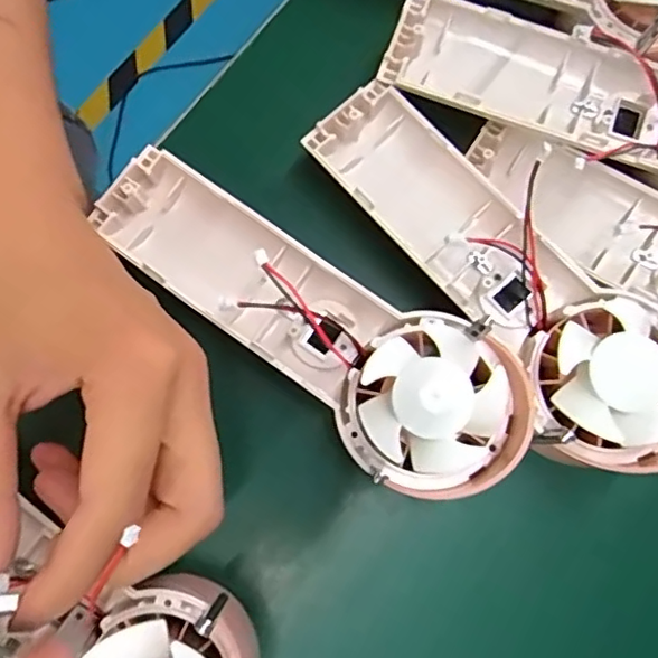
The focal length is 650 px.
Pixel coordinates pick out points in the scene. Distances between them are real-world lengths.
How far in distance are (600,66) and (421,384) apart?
152 mm

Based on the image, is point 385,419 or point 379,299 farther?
point 379,299

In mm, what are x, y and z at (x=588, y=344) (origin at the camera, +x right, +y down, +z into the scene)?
(93, 5, 232)

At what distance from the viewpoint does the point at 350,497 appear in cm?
25.1

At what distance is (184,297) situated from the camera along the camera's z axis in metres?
0.238

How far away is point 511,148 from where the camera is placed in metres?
0.269

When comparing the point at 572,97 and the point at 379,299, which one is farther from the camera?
the point at 572,97

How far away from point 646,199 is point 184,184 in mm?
179

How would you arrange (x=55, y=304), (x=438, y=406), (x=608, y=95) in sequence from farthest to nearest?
(x=608, y=95) > (x=438, y=406) > (x=55, y=304)

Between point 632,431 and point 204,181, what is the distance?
17.6 centimetres

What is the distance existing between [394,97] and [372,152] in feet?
0.075

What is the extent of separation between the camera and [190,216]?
0.829 feet

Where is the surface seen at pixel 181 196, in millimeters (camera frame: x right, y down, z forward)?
(-57, -52, 251)

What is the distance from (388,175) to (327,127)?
3.2 centimetres

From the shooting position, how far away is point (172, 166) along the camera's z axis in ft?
0.818

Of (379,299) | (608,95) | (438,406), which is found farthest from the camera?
(608,95)

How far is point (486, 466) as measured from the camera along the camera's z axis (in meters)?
0.224

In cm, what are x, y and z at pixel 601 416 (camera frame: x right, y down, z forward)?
(8.9, 2.9, 21.1)

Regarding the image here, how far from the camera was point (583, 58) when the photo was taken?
257 millimetres

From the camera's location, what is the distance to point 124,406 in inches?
7.21

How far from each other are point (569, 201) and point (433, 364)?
10.6 centimetres

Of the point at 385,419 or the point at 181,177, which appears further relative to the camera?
the point at 181,177

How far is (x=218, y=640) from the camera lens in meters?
0.213
